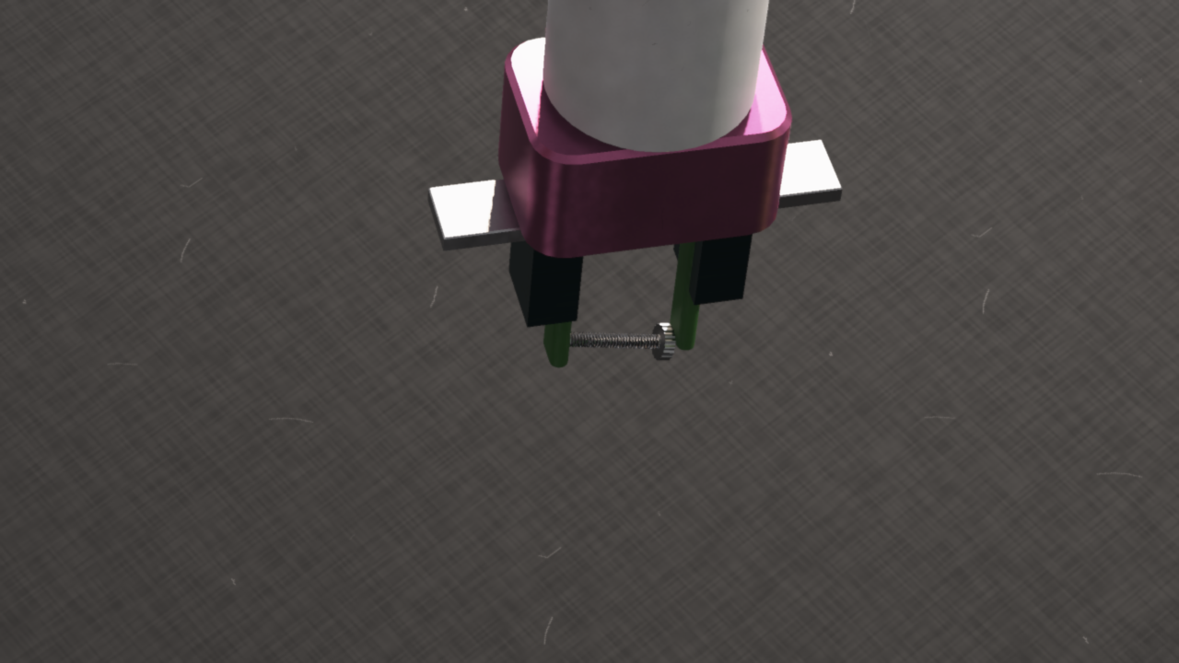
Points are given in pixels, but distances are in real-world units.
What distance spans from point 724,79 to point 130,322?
60.0 centimetres

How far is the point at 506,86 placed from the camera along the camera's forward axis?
3.392ft

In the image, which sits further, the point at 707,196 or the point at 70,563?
the point at 70,563

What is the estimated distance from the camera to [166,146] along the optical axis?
62.61 inches

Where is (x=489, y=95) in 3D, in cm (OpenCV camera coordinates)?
(-4.6, -11.0, 160.5)

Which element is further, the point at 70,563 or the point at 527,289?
the point at 70,563

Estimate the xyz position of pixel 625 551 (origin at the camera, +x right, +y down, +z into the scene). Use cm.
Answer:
(1.5, 9.4, 147.3)

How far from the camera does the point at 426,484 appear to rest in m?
1.491

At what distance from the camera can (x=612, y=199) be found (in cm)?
102.0

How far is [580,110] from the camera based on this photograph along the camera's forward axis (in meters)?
1.004

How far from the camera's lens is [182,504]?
148.7 cm

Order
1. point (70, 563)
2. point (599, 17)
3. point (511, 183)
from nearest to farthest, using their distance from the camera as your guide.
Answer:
point (599, 17) → point (511, 183) → point (70, 563)

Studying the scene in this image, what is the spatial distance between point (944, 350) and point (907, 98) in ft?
0.455

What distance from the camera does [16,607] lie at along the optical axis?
1.460 meters

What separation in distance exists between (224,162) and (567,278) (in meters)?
0.550

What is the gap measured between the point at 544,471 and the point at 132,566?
0.594 feet

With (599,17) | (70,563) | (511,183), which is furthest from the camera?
(70,563)

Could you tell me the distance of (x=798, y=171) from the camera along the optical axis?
1070 mm

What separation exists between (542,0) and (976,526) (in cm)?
34.3

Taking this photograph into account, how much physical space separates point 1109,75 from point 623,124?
656mm

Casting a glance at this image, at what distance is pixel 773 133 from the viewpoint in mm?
1020

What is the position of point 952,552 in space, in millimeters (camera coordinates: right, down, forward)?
(155, 94, 1472)
